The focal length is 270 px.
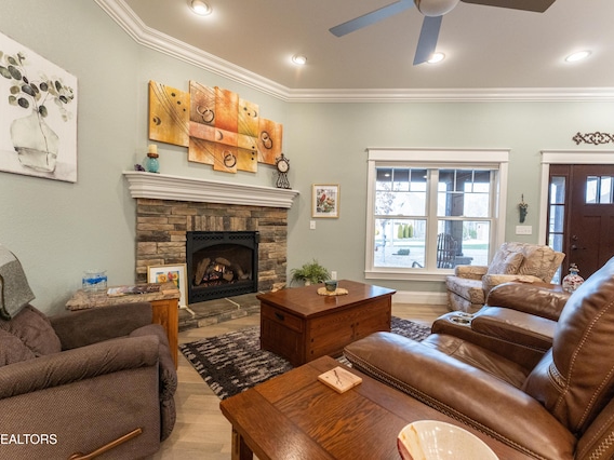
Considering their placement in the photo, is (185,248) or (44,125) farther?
(185,248)

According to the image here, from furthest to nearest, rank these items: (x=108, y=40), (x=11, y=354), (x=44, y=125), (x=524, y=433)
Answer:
(x=108, y=40) > (x=44, y=125) > (x=11, y=354) > (x=524, y=433)

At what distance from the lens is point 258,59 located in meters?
3.08

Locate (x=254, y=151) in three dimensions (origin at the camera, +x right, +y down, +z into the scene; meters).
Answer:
(-0.68, -1.02, 3.49)

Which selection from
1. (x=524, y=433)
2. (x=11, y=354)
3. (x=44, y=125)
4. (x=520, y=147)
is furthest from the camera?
(x=520, y=147)

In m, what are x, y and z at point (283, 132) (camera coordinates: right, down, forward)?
(-0.33, -1.38, 3.81)

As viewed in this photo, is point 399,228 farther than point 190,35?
Yes

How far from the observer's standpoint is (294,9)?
231cm

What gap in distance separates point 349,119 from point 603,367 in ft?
11.9

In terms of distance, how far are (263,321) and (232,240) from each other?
143 centimetres

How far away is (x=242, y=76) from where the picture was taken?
3312 millimetres

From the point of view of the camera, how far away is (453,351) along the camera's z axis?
4.74 ft

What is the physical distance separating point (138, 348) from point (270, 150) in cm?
298

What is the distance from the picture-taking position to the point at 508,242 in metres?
3.54

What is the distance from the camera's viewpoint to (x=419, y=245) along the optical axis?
3.91 metres

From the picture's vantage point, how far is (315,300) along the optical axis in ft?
7.04

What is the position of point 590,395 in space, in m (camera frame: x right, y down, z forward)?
(0.71, 0.42, 0.68)

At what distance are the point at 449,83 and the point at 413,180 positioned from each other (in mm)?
1273

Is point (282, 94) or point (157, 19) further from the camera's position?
point (282, 94)

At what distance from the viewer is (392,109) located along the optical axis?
12.2 ft

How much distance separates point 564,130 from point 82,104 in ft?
17.4

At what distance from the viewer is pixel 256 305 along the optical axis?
3.22 metres

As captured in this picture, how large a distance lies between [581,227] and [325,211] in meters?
3.35
